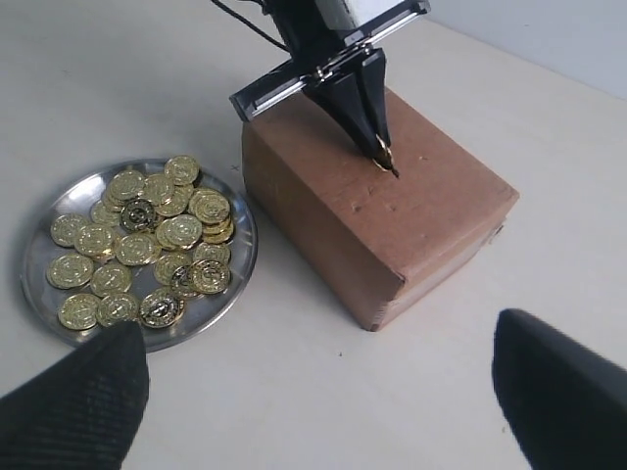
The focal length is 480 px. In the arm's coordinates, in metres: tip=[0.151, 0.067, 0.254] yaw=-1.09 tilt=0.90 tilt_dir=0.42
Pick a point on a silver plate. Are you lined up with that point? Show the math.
Silver plate: at (206, 310)
Going straight down, the gripper lands at: (277, 454)
Gap right in the picture ≈ -0.066 m
Gap up in the picture ≈ 0.110 m
Picture right, in the arm's axes = (cos(yaw), sin(yaw)) = (cos(-1.09), sin(-1.09)) = (0.462, -0.887)
Picture up, in the arm's axes = (-sin(yaw), cos(yaw)) = (0.887, 0.462)
Move = gap right × picture right + gap up × picture up = -0.066 × (0.462, -0.887) + 0.110 × (0.887, 0.462) = (0.067, 0.109) m
Target = tip + move = (0.151, 0.067) + (0.067, 0.109) = (0.218, 0.176) m
Length of the move = √(0.067² + 0.109²) = 0.128 m
Lined up (within 0.02 m)? 0.128 ≥ 0.02, so no
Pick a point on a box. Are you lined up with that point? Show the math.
Box: at (384, 237)
Going straight down, the gripper lands at: (277, 454)
Gap right in the picture ≈ 0.068 m
Gap up in the picture ≈ 0.133 m
Picture right, in the arm's axes = (cos(yaw), sin(yaw)) = (cos(-1.09), sin(-1.09)) = (0.462, -0.887)
Picture up, in the arm's axes = (-sin(yaw), cos(yaw)) = (0.887, 0.462)
Move = gap right × picture right + gap up × picture up = 0.068 × (0.462, -0.887) + 0.133 × (0.887, 0.462) = (0.149, 0.001) m
Target = tip + move = (0.151, 0.067) + (0.149, 0.001) = (0.300, 0.068) m
Length of the move = √(0.149² + 0.001²) = 0.149 m
Lined up (within 0.02 m)? 0.149 ≥ 0.02, so no
